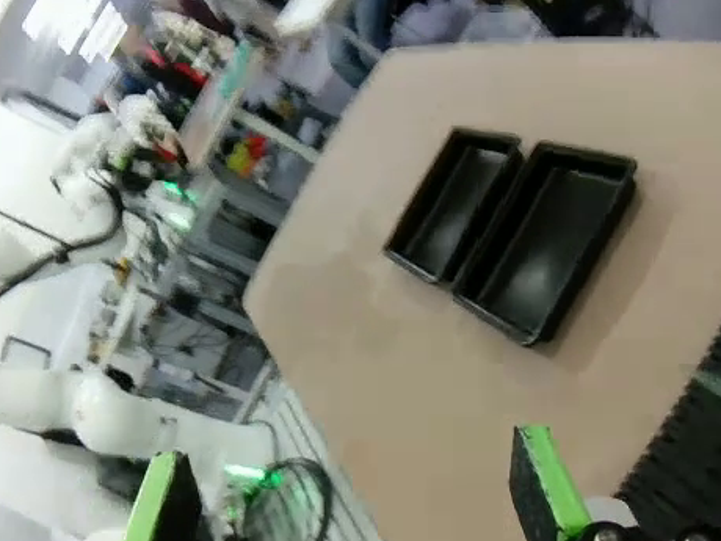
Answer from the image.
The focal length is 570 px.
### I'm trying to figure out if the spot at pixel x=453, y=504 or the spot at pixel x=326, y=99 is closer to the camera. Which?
The spot at pixel x=453, y=504, it seems.

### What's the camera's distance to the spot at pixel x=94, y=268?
Estimated at 2.7 m.

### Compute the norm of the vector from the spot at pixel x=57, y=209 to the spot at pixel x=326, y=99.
I get 2.4 m.

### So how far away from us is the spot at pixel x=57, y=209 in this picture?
Looks like 4.1 m.

